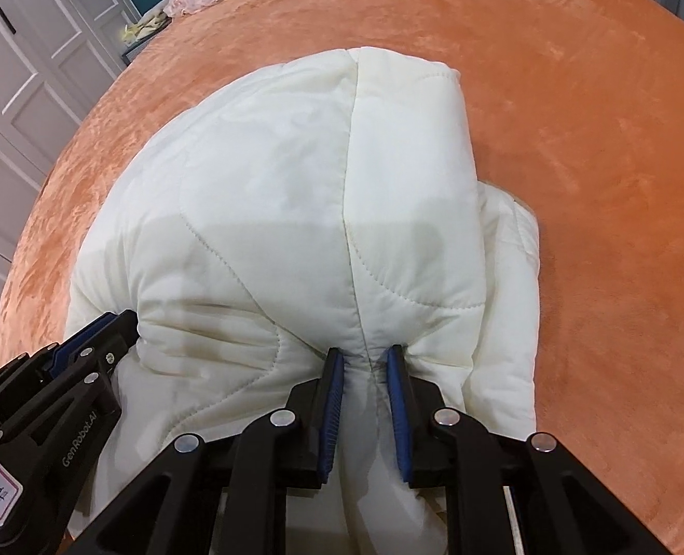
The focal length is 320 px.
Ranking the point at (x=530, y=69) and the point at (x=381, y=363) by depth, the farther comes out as the point at (x=530, y=69).
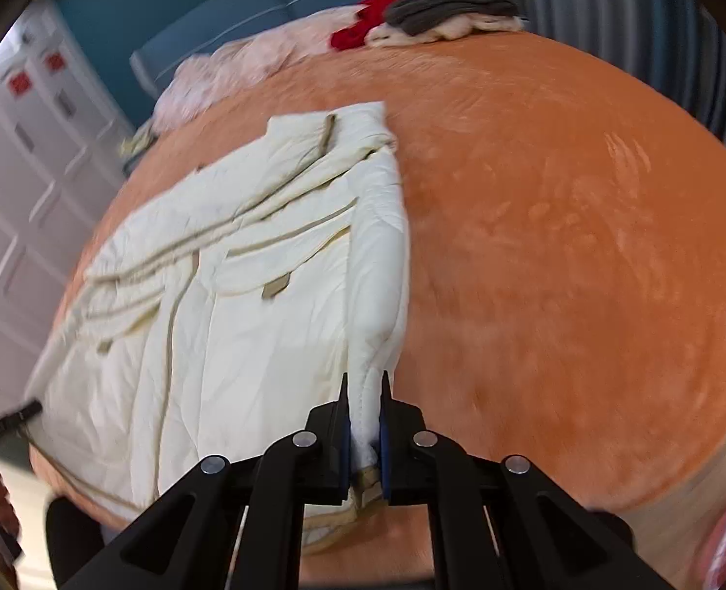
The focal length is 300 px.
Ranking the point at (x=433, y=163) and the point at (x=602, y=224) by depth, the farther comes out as the point at (x=433, y=163).
